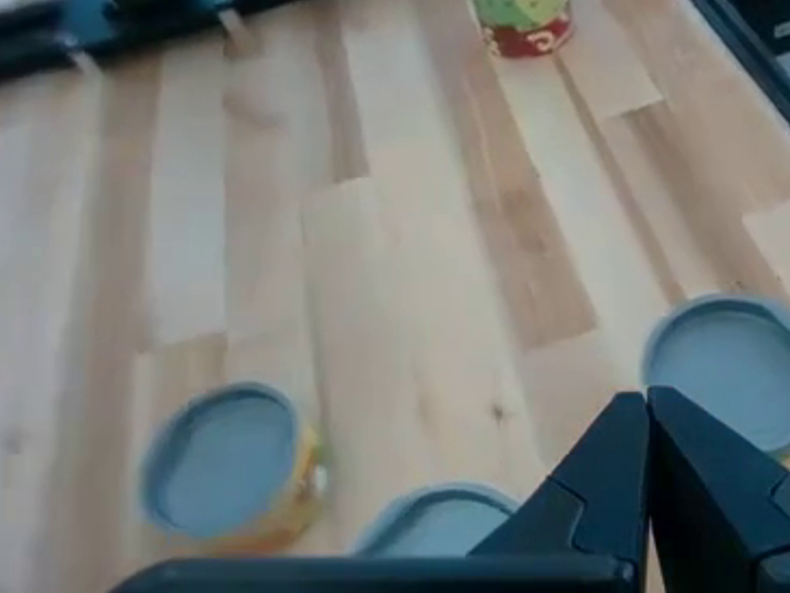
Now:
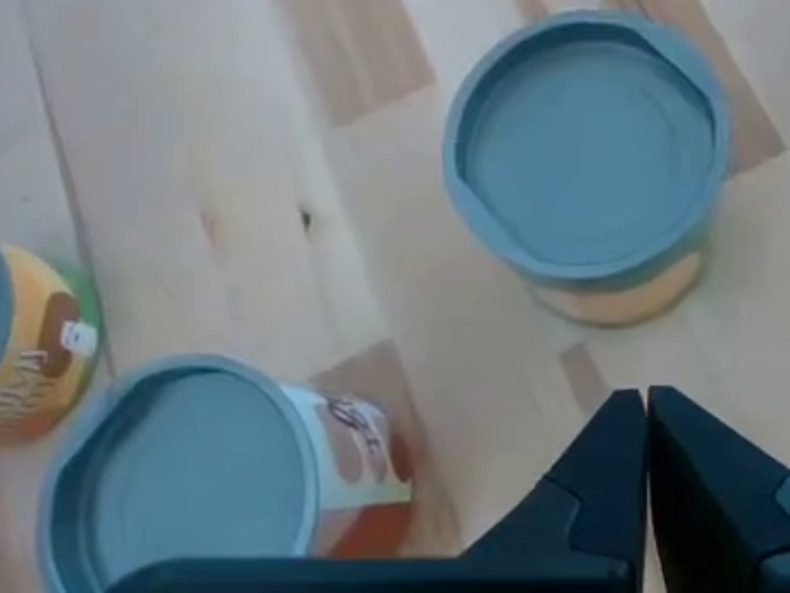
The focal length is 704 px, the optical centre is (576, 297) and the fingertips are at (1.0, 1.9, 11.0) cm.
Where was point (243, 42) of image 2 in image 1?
[461, 288]
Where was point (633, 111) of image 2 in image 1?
[760, 359]
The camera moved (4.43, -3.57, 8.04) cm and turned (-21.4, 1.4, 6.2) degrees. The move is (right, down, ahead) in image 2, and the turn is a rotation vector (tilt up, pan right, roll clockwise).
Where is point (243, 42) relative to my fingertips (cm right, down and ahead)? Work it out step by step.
Match in image 1: (461, 288)
Lens distortion: small
With the camera's turn undone = (461, 288) rotated by (21.4, -1.4, -6.2) degrees = (418, 26)
Parallax in x = 418 - 243 = 175 px
Pixels from centre = 418 - 576 = -158 px
Depth = (focal length × move right - pixels from centre × move ahead) / parallax = (704 × 4.43 - (-158) × 8.04) / 175 = (3118.72 - (-1270.32)) / 175 = 4389.04 / 175 = 25.1 cm
Right of the camera ≈ -12.0 cm
Down from the camera ≈ -9.2 cm
From the fingertips = (right, down, depth) - fingertips = (-12.0, -9.2, 25.1) - (1.0, 1.9, 11.0) = (-13.0, -11.1, 14.1) cm
Between the fingers? no
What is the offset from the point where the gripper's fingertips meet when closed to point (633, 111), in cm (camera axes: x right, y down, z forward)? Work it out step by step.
Match in image 1: (760, 359)
Lens distortion: small
With the camera's turn undone = (760, 359) rotated by (21.4, -1.4, -6.2) degrees = (740, 71)
Parallax in x = 740 - 633 = 107 px
Pixels from centre = 740 - 576 = 164 px
Depth = (focal length × move right - pixels from centre × move ahead) / parallax = (704 × 4.43 - 164 × 8.04) / 107 = (3118.72 - 1318.56) / 107 = 1800.16 / 107 = 16.8 cm
Right of the camera = (x - centre x) × depth / focal length = (633 - 576) × 16.8 / 704 = 1.4 cm
Down from the camera = (y - centre y) × depth / focal length = (111 - 297) × 16.8 / 704 = -4.4 cm
From the fingertips = (right, down, depth) - fingertips = (1.4, -4.4, 16.8) - (1.0, 1.9, 11.0) = (0.4, -6.3, 5.8) cm
Between the fingers? no
